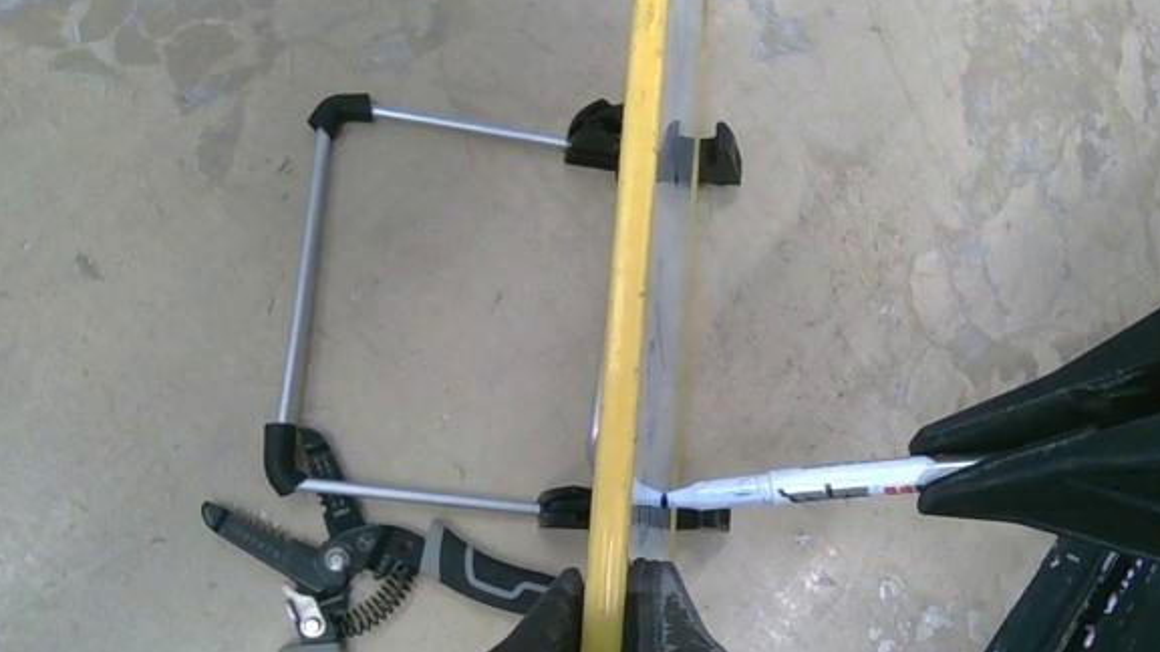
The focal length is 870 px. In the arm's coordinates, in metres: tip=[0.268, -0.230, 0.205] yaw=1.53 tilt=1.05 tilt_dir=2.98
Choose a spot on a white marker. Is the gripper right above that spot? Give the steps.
White marker: at (850, 479)
Going straight down, the gripper lands at: (533, 593)
Offset right in the image ≈ 0.077 m
Offset up in the image ≈ 0.030 m
Image right, in the arm's axes = (cos(yaw), sin(yaw)) = (cos(1.53), sin(1.53)) = (0.041, 0.999)
Image up, in the arm's axes = (-sin(yaw), cos(yaw)) = (-0.999, 0.041)
Move = offset right × image right + offset up × image up = 0.077 × (0.041, 0.999) + 0.030 × (-0.999, 0.041) = (-0.027, 0.078) m
Goal = tip + move = (0.268, -0.230) + (-0.027, 0.078) = (0.241, -0.152) m
Distance to move = √((-0.027)² + 0.078²) = 0.083 m
Lined up (within 0.02 m)? 0.083 ≥ 0.02, so no
